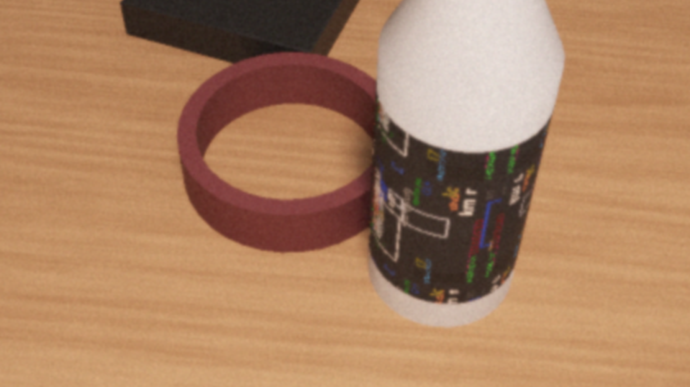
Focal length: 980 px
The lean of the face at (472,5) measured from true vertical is 26 degrees.
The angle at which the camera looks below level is 50 degrees.
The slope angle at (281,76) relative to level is 90 degrees.
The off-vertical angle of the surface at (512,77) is 26 degrees.
